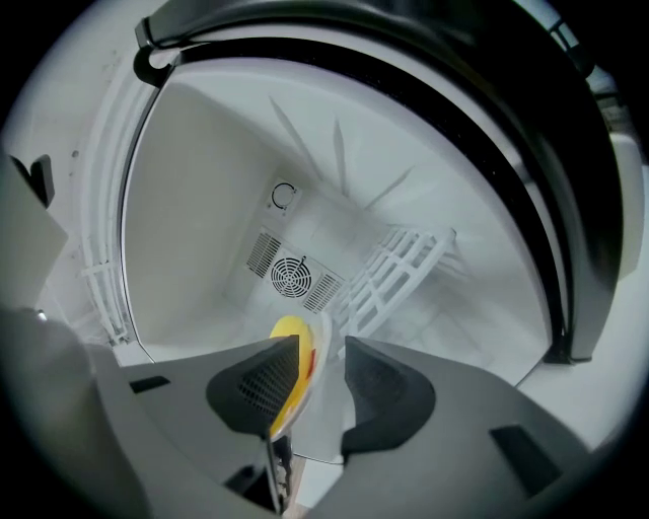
### The fan grille near column 295, row 273 closer than 0.1 metres to the lens? Return a boolean.
false

### Point column 328, row 208 or point column 253, row 147: which one is nearer the camera?
point column 253, row 147

### Check whether point column 189, row 326 lies at a greater depth than point column 460, row 222. Return a boolean.
true

